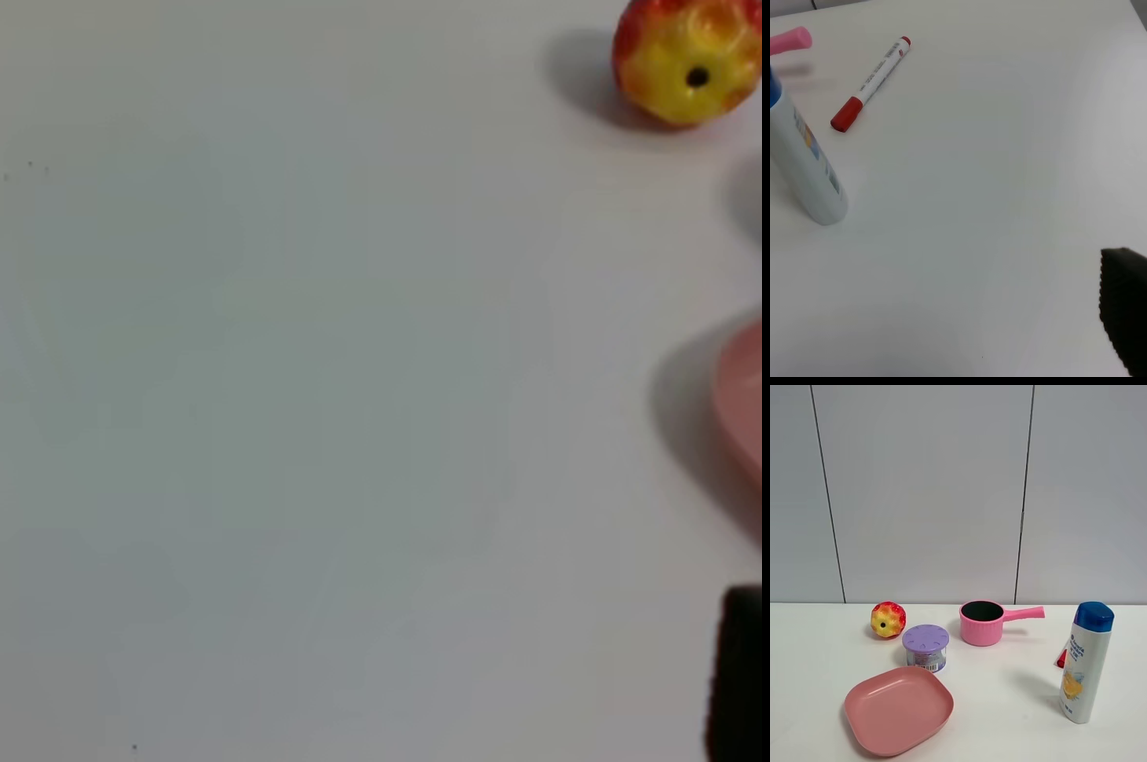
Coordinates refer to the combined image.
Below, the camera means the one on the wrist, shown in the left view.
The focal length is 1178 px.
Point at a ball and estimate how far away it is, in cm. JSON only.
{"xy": [691, 47], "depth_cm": 48.9}
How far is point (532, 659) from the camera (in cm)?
38.0
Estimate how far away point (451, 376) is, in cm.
45.0
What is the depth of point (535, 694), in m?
0.373
